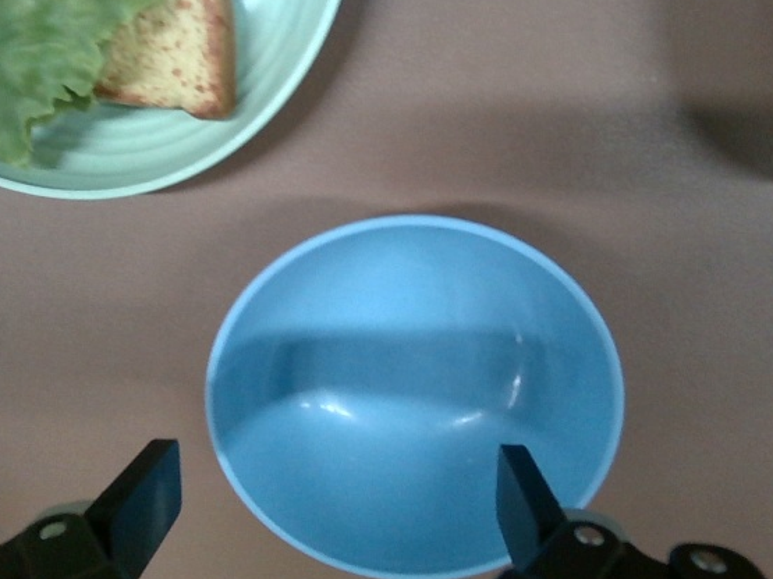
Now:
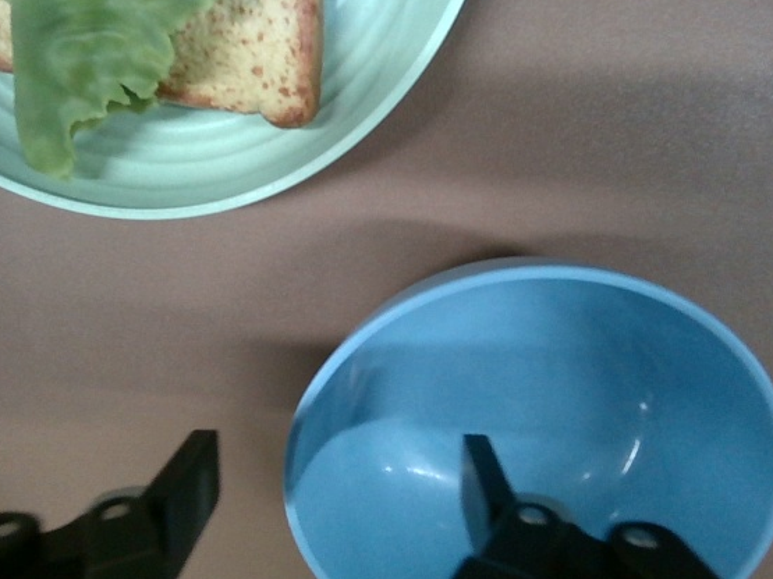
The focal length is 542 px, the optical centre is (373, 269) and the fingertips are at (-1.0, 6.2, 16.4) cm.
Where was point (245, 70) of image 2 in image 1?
[168, 72]
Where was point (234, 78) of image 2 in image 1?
[159, 79]
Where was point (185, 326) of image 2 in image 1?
[136, 300]
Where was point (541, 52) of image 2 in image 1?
[420, 51]
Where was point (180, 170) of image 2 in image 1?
[124, 159]
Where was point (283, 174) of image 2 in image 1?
[202, 157]
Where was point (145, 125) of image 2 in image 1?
[95, 124]
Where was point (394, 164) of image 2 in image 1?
[304, 148]
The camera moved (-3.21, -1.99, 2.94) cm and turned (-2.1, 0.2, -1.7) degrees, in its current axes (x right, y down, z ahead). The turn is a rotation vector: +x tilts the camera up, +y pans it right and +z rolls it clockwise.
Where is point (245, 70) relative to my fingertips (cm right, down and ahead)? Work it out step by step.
Same point in image 1: (168, 72)
Lens distortion: small
Without the rotation = (168, 72) rotated by (2.1, -0.2, 1.7) degrees = (169, 43)
Disparity in x = 169 − 245 = -76 px
Pixels from centre = 169 − 373 = -204 px
Depth = (focal length × move right − pixels from centre × move ahead) / disparity = (542 × (-3.21) − (-204) × 2.94) / (-76) = (-1739.82 − (-599.76)) / (-76) = -1140.06 / (-76) = 15.0 cm
Right of the camera = (x − centre x) × depth / focal length = (245 − 373) × 15.0 / 542 = -3.5 cm
Down from the camera = (y − centre y) × depth / focal length = (70 − 269) × 15.0 / 542 = -5.5 cm
From the fingertips = (right, down, depth) − fingertips = (-3.5, -5.5, 15.0) − (-1.0, 6.2, 16.4) = (-2.5, -11.7, -1.4) cm
Would the fingertips close on that exact spot? no
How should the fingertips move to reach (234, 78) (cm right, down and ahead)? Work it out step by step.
Same point in image 1: (159, 79)
Lens distortion: small
Without the rotation = (159, 79) rotated by (2.1, -0.2, 1.7) degrees = (160, 50)
Disparity in x = 160 − 234 = -74 px
Pixels from centre = 160 − 373 = -213 px
Depth = (focal length × move right − pixels from centre × move ahead) / disparity = (542 × (-3.21) − (-213) × 2.94) / (-74) = (-1739.82 − (-626.22)) / (-74) = -1113.6 / (-74) = 15.0 cm
Right of the camera = (x − centre x) × depth / focal length = (234 − 373) × 15.0 / 542 = -3.8 cm
Down from the camera = (y − centre y) × depth / focal length = (78 − 269) × 15.0 / 542 = -5.3 cm
From the fingertips = (right, down, depth) − fingertips = (-3.8, -5.3, 15.0) − (-1.0, 6.2, 16.4) = (-2.8, -11.5, -1.4) cm
Would the fingertips close on that exact spot? no
